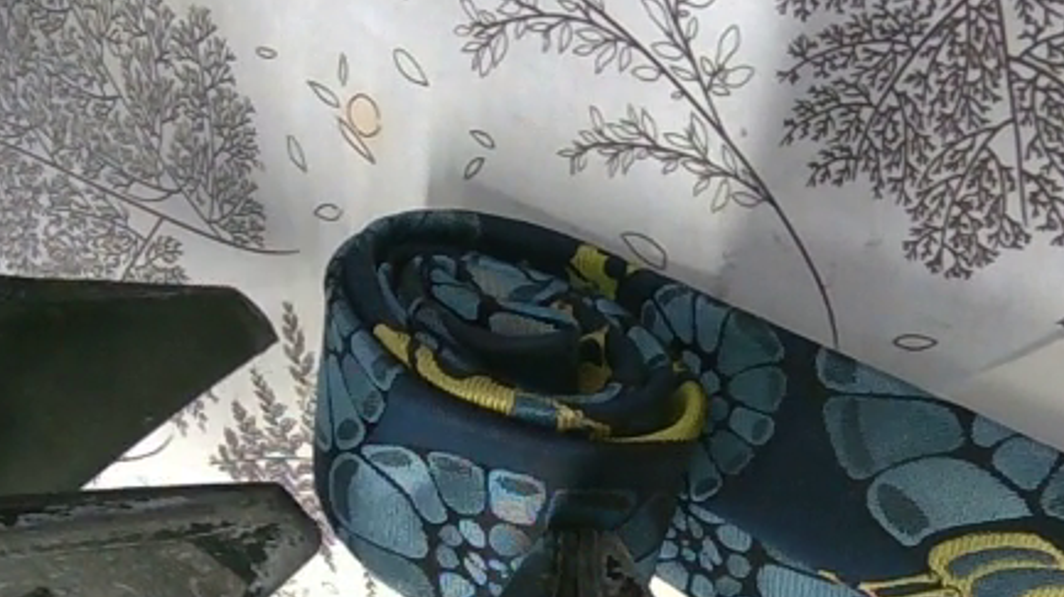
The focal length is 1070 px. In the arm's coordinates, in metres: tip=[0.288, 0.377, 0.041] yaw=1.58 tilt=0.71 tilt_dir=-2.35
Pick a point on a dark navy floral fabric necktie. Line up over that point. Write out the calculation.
Dark navy floral fabric necktie: at (998, 590)
Where the gripper would land: (660, 490)
Offset right in the picture ≈ 0.053 m
Offset up in the picture ≈ -0.001 m
Picture right, in the arm's axes = (cos(yaw), sin(yaw)) = (cos(1.58), sin(1.58)) = (-0.009, 1.000)
Picture up, in the arm's axes = (-sin(yaw), cos(yaw)) = (-1.000, -0.009)
Move = offset right * picture right + offset up * picture up = 0.053 * (-0.009, 1.000) + (-0.001) * (-1.000, -0.009) = (0.001, 0.053) m
New position = tip + move = (0.288, 0.377) + (0.001, 0.053) = (0.289, 0.430) m
Length of the move = sqrt(0.001^2 + 0.053^2) = 0.053 m
Lined up already (within 0.02 m)? 0.053 >= 0.02, so no
